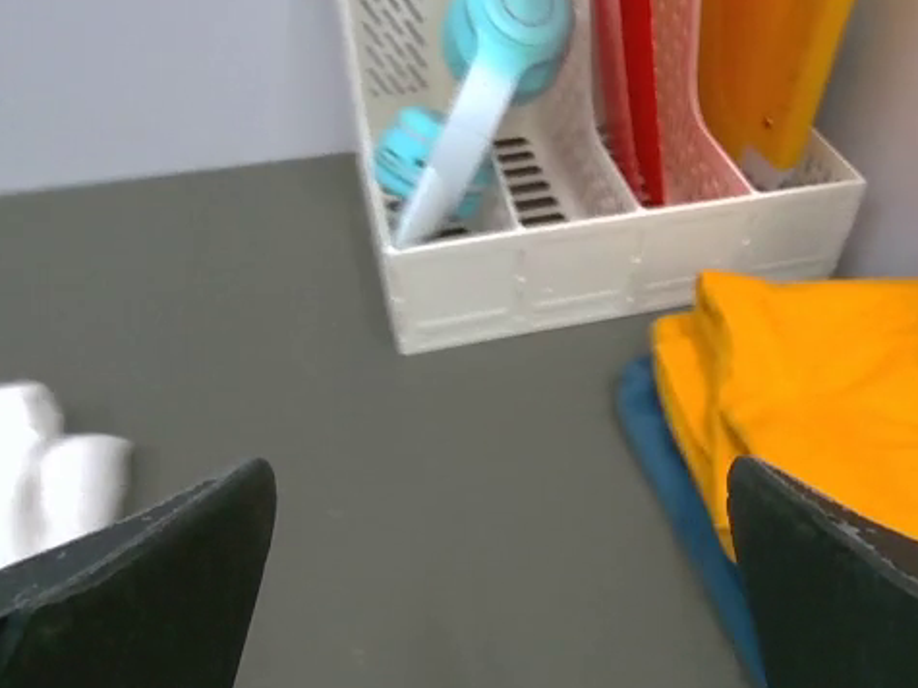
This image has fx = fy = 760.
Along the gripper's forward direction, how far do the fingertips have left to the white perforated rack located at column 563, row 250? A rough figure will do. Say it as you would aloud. Twenty-nine centimetres
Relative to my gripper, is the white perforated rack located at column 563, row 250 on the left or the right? Right
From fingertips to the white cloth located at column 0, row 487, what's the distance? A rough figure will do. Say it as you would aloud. Thirty-seven centimetres
